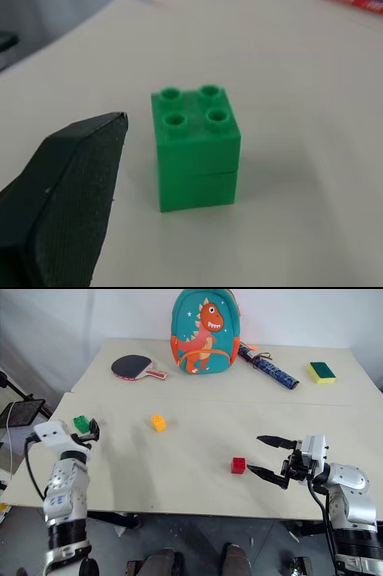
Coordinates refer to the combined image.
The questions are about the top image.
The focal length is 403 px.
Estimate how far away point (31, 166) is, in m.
0.068
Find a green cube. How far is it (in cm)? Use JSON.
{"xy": [197, 147], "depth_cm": 13.8}
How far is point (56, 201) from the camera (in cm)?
6.4
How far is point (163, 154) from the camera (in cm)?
13.7
